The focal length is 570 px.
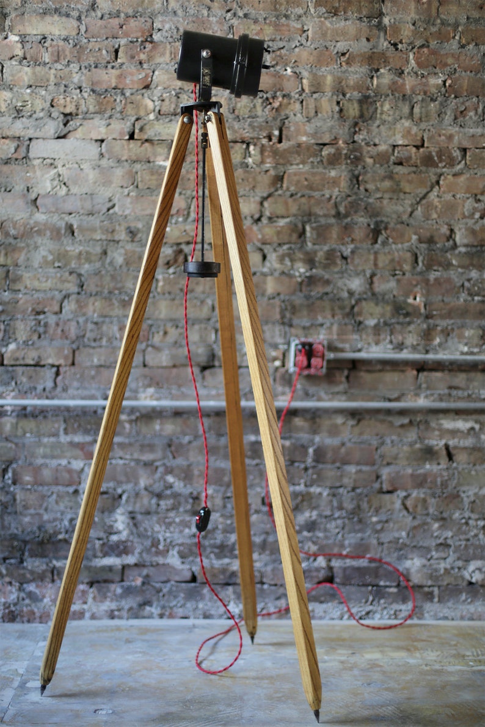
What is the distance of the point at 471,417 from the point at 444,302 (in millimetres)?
384

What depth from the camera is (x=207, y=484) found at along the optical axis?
1.85 m

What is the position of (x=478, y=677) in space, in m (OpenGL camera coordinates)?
(0.64, -0.85, -1.56)

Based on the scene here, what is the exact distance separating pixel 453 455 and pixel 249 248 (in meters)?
0.94

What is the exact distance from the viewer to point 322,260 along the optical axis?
183 cm

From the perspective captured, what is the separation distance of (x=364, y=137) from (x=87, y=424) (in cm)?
127

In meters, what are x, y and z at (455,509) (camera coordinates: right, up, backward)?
(0.69, -0.48, -1.86)

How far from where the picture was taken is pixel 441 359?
1.82m

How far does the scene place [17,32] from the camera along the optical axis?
5.78 feet

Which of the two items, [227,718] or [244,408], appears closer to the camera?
[227,718]

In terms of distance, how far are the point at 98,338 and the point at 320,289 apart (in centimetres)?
72

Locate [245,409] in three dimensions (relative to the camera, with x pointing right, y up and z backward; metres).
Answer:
(0.01, -0.15, -1.84)

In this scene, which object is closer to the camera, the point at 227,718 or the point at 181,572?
the point at 227,718

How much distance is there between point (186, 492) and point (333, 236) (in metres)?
0.94

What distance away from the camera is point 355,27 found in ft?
5.82

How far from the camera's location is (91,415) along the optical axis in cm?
184

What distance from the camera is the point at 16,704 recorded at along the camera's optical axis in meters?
1.42

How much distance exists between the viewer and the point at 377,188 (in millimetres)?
1820

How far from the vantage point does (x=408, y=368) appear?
1.85 metres

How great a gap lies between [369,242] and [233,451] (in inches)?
31.8
